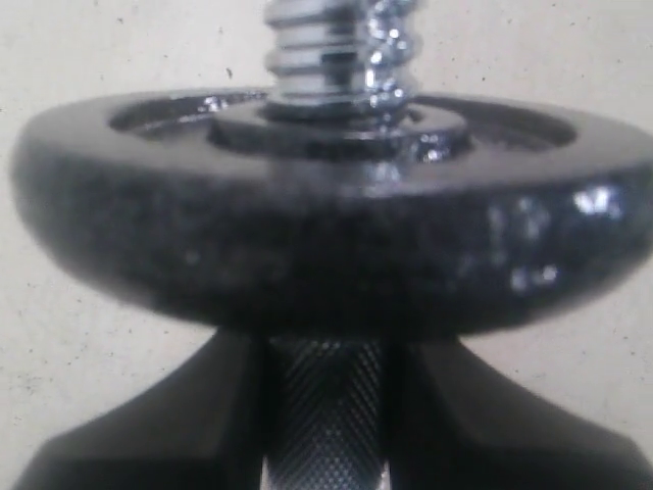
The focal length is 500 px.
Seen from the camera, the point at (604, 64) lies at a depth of 21.2 cm.
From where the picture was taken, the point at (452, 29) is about 21.7 cm away.
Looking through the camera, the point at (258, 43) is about 21.9 cm away.
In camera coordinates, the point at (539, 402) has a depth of 7.3 cm.
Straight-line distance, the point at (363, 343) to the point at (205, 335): 12.9 cm.
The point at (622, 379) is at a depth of 19.7 cm.
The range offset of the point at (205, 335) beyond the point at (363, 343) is 11.4 cm.
